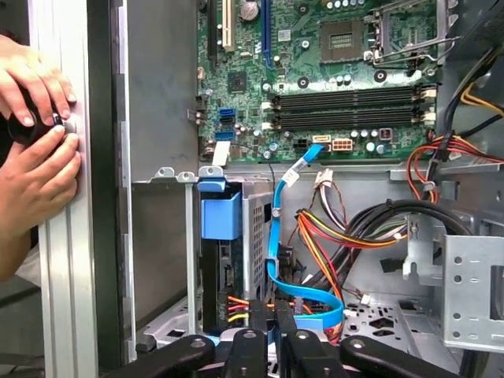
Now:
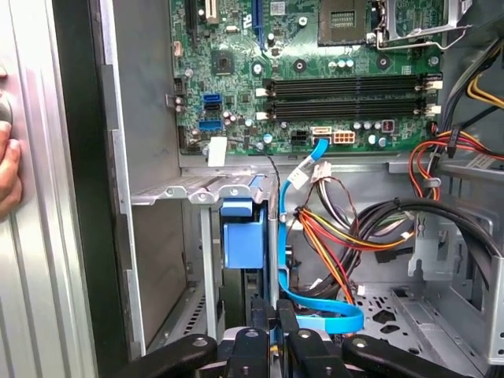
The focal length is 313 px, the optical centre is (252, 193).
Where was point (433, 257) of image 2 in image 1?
[428, 260]
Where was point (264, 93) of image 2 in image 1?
[269, 106]
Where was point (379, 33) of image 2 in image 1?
[375, 50]
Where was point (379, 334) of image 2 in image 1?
[372, 336]
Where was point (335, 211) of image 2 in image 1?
[332, 213]
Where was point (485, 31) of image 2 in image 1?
[474, 41]
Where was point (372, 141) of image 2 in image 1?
[370, 148]
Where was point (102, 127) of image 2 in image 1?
[113, 121]
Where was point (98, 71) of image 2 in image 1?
[114, 79]
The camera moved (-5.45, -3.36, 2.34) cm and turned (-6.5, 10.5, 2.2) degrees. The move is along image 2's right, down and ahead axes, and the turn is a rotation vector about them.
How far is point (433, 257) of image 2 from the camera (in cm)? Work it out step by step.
Same point in image 1: (428, 260)
Lens distortion: small
Corrected for the turn = (428, 260) rotated by (6.5, -10.5, -2.2) degrees = (358, 215)
Disparity in x = 358 - 433 = -75 px
Pixels from centre = 358 - 252 = 106 px
Depth = (focal length × move right - pixels from centre × move ahead) / disparity = (313 × (-5.45) - 106 × 2.34) / (-75) = (-1705.85 - 248.04) / (-75) = -1953.89 / (-75) = 26.1 cm
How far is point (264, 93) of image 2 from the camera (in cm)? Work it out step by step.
Same point in image 1: (269, 106)
Lens distortion: small
Corrected for the turn = (269, 106) rotated by (6.5, -10.5, -2.2) degrees = (207, 66)
Disparity in x = 207 - 264 = -57 px
Pixels from centre = 207 - 252 = -45 px
Depth = (focal length × move right - pixels from centre × move ahead) / disparity = (313 × (-5.45) - (-45) × 2.34) / (-57) = (-1705.85 - (-105.3)) / (-57) = -1600.55 / (-57) = 28.1 cm
